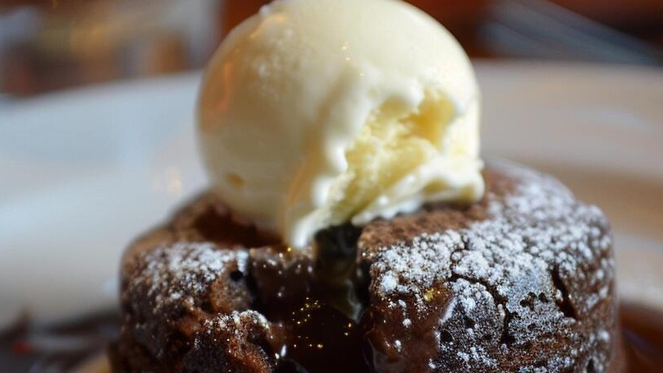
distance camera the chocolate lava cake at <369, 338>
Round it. Approximately 0.26 m
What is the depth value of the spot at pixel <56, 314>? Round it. Approximately 0.32 m
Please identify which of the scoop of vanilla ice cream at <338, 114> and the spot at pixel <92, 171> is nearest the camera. The scoop of vanilla ice cream at <338, 114>
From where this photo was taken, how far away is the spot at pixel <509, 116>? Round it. Approximately 0.37 m
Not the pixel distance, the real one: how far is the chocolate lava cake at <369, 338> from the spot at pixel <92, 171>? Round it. Approximately 0.12 m
